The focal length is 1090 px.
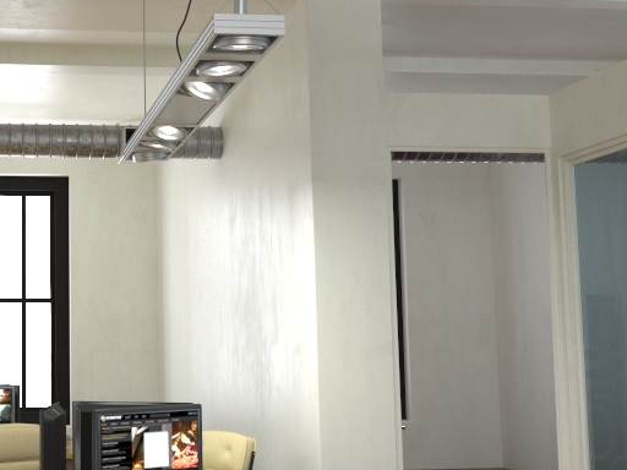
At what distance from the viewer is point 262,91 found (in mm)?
9061

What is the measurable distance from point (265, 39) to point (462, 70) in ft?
22.3

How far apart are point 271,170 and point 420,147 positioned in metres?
1.33

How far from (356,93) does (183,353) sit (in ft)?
17.9

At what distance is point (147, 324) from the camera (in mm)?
14183

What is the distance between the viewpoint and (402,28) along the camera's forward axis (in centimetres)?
1002

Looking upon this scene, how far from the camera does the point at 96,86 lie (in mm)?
11441

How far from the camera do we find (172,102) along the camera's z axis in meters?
5.67

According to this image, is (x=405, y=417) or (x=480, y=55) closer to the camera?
(x=480, y=55)

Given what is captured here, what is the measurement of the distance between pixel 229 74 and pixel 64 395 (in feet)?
31.8

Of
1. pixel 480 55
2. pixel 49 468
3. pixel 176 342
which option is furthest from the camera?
pixel 176 342

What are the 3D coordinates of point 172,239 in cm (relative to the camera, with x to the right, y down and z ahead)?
(-172, 5, 1322)

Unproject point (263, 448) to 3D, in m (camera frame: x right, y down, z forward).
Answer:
(-0.41, 1.75, 8.97)

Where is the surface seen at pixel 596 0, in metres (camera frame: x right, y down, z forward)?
(2.04, -1.73, 8.56)

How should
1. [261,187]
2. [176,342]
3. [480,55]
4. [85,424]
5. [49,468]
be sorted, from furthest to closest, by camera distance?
[176,342] > [480,55] > [261,187] > [85,424] > [49,468]

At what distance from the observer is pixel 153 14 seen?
817cm

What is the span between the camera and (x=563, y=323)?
8.12 m

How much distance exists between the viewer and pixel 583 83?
7897mm

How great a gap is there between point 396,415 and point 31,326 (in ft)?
49.1

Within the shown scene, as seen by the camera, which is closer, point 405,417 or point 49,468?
point 49,468

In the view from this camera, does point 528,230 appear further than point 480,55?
Yes

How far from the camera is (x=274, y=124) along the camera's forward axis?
28.5 ft

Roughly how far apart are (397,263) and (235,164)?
19.4 feet
